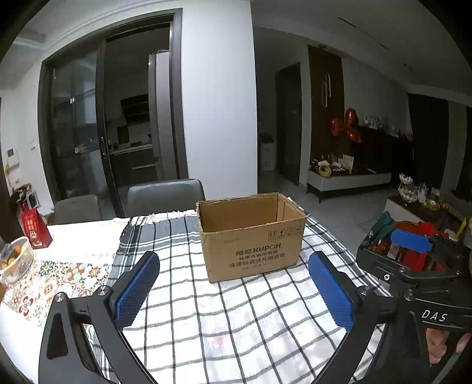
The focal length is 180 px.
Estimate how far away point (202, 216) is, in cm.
48.4
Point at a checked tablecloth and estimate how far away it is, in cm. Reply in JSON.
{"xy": [224, 319], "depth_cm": 31.4}
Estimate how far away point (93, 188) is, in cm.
139.1
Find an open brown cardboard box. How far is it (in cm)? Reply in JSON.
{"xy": [254, 245], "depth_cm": 37.7}
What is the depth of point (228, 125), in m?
1.37
